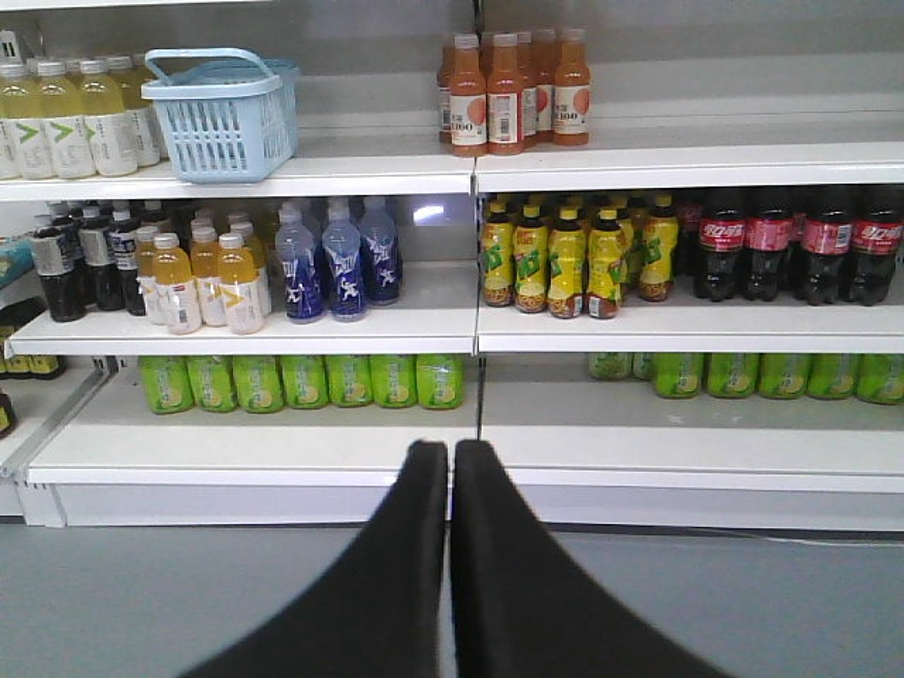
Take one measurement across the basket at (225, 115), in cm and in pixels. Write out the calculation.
Actual span ≈ 23.9 cm
Opposite edges: (157, 115), (294, 115)
Span in pixels = 294 - 157 = 137 px
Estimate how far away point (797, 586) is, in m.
1.226
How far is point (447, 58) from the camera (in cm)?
129.4
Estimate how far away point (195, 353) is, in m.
1.318
